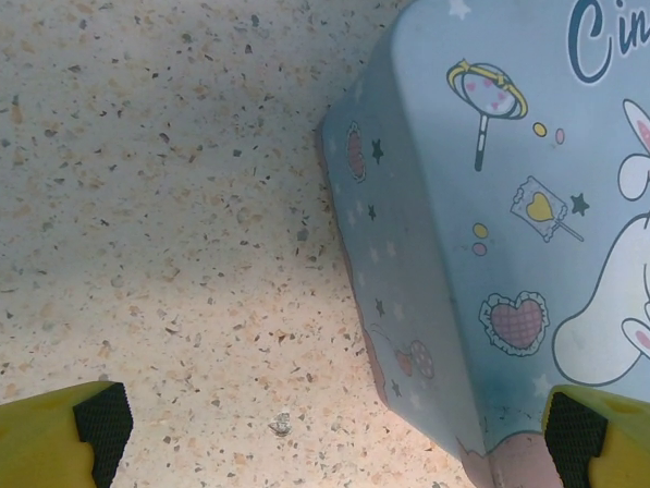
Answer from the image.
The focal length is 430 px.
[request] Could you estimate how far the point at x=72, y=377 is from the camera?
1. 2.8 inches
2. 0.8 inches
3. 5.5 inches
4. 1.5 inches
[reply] 3. 5.5 inches
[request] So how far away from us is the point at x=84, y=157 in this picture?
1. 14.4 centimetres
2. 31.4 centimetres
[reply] 1. 14.4 centimetres
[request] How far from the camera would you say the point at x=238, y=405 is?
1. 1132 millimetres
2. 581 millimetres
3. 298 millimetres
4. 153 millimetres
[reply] 4. 153 millimetres
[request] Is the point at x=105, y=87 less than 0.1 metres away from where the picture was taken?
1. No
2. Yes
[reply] 1. No
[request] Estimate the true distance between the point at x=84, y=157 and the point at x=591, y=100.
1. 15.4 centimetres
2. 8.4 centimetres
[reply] 1. 15.4 centimetres
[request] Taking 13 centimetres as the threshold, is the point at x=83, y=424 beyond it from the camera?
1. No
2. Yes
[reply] 1. No
